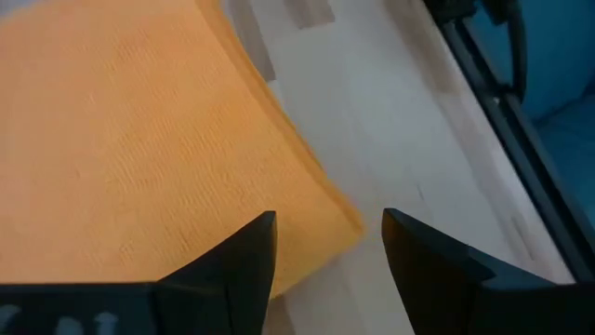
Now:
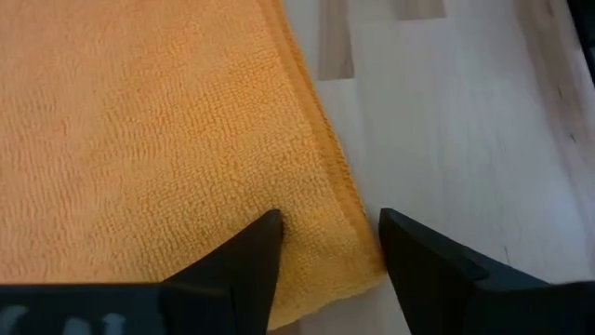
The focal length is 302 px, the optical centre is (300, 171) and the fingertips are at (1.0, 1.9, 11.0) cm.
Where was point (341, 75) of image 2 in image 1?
[267, 78]
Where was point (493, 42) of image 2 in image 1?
[372, 35]
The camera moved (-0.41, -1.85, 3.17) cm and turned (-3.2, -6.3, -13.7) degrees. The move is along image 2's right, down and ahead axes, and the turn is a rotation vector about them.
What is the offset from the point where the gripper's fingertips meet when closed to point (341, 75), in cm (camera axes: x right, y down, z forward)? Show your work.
In image 1: (267, 78)
Lens distortion: small
With the camera's turn undone = (267, 78) rotated by (3.2, 6.3, 13.7) degrees = (325, 58)
Parallax in y = 58 - 75 = -17 px
Pixels from centre = 58 - 171 = -113 px
Depth = (focal length * move down - pixels from centre * move ahead) / parallax = (302 * (-1.85) - (-113) * 3.17) / (-17) = (-558.7 - (-358.21)) / (-17) = -200.49 / (-17) = 11.8 cm
Right of the camera = (x - centre x) * depth / focal length = (341 - 300) * 11.8 / 302 = 1.6 cm
Down from the camera = (y - centre y) * depth / focal length = (75 - 171) * 11.8 / 302 = -3.8 cm
Offset = (right, down, depth) - fingertips = (1.6, -3.8, 11.8) - (1.0, 1.9, 11.0) = (0.6, -5.7, 0.8) cm
Between the fingers? no
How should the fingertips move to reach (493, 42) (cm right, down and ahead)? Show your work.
In image 1: (372, 35)
Lens distortion: small
With the camera's turn undone = (372, 35) rotated by (3.2, 6.3, 13.7) degrees = (445, 35)
Parallax in x = 445 - 493 = -48 px
Pixels from centre = 445 - 300 = 145 px
Depth = (focal length * move right - pixels from centre * move ahead) / parallax = (302 * (-0.41) - 145 * 3.17) / (-48) = (-123.82 - 459.65) / (-48) = -583.47 / (-48) = 12.2 cm
Right of the camera = (x - centre x) * depth / focal length = (493 - 300) * 12.2 / 302 = 7.8 cm
Down from the camera = (y - centre y) * depth / focal length = (42 - 171) * 12.2 / 302 = -5.2 cm
Offset = (right, down, depth) - fingertips = (7.8, -5.2, 12.2) - (1.0, 1.9, 11.0) = (6.8, -7.1, 1.2) cm
Between the fingers? no
